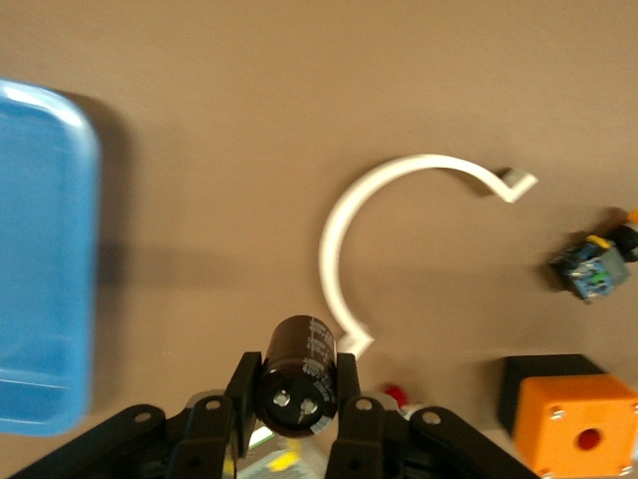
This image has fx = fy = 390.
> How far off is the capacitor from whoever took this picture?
The capacitor lies at roughly 14.2 cm from the camera.
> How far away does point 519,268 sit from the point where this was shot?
Looking through the camera, point 519,268 is about 31.9 cm away.
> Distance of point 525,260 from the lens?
Point 525,260 sits 31.7 cm from the camera.
